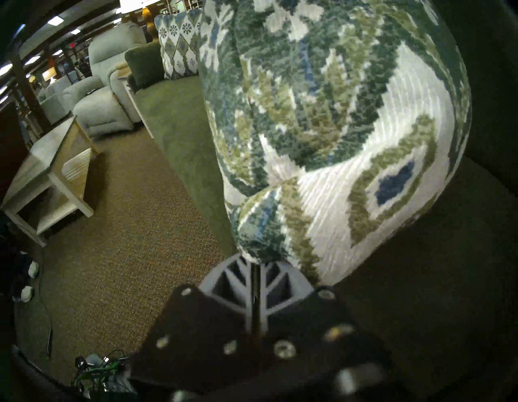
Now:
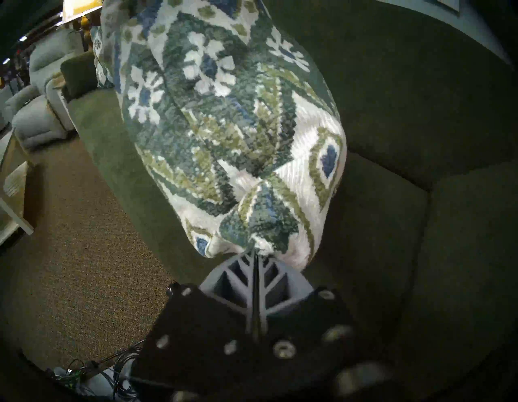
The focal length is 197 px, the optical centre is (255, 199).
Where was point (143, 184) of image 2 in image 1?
[216, 172]
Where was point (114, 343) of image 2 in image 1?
hidden
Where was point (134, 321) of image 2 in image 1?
hidden
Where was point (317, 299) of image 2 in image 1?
on the gripper
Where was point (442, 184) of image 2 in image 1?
out of view
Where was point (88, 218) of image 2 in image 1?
[151, 205]
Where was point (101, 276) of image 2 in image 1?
[158, 264]
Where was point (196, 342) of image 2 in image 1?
on the gripper
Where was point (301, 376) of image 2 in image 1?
on the gripper
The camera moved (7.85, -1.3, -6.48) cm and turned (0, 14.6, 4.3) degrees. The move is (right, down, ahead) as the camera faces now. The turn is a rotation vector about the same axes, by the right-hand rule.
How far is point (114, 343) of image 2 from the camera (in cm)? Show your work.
In image 1: hidden, so can't triangulate
Estimated depth: about 65.8 cm
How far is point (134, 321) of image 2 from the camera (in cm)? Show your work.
In image 1: hidden, so can't triangulate
Estimated depth: about 72.5 cm
